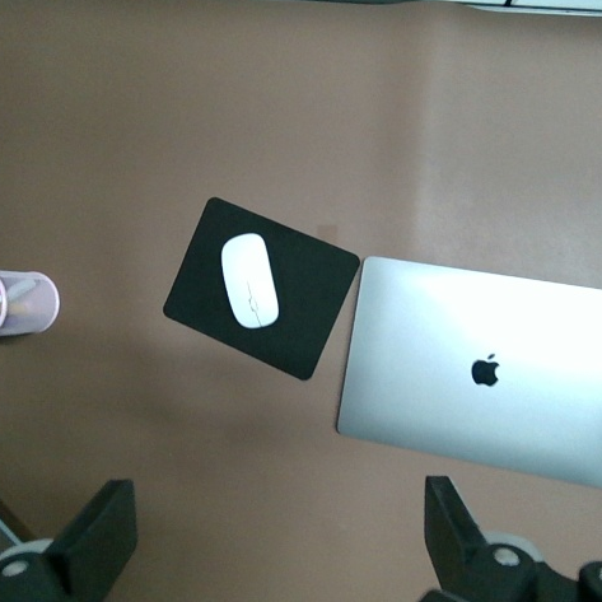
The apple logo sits 0.431 m from the gripper's fingertips.
